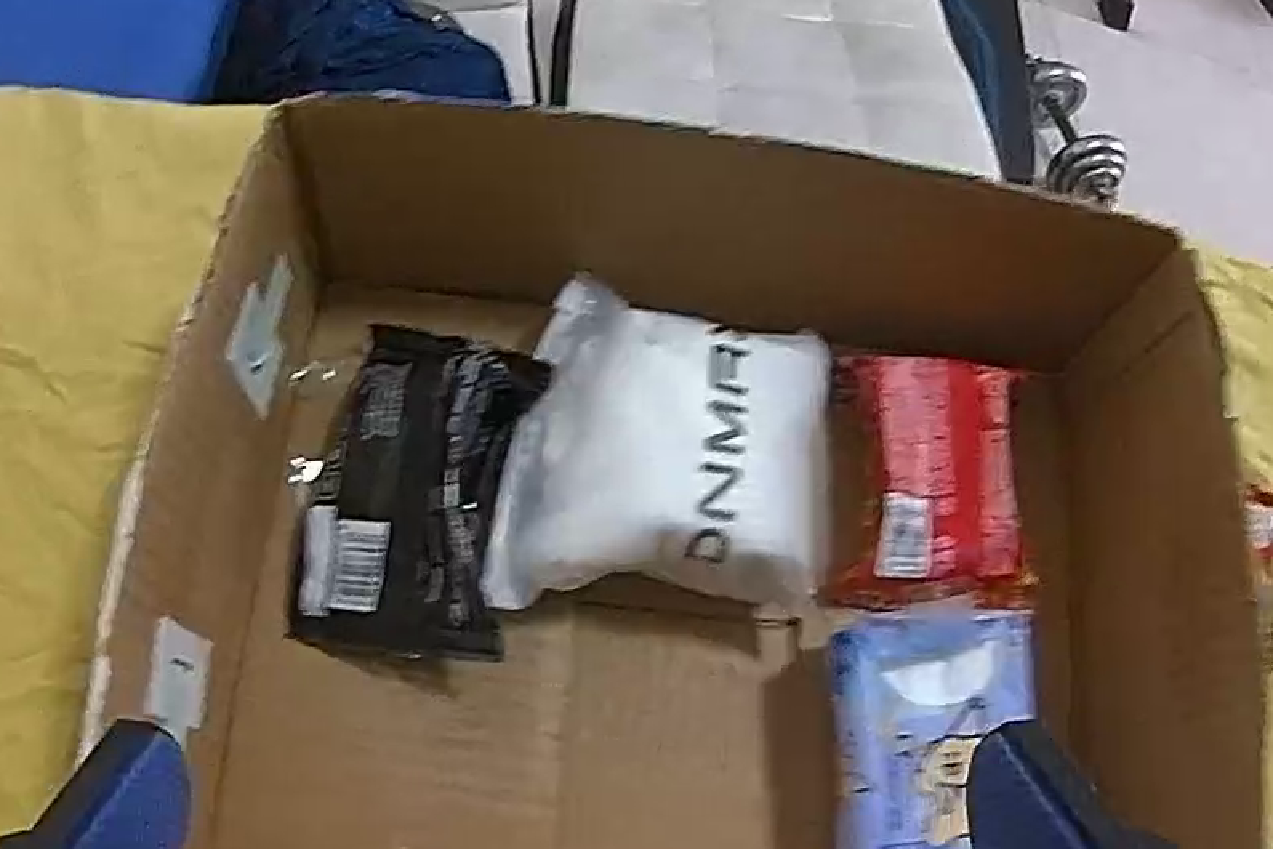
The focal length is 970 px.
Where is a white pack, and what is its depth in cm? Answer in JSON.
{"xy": [666, 457], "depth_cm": 31.2}
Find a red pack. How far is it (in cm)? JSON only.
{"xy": [934, 529], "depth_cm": 33.2}
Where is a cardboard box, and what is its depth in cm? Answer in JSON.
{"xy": [606, 811], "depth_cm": 31.8}
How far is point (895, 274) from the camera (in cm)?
35.0
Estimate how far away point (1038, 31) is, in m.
1.556
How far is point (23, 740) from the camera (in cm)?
30.6
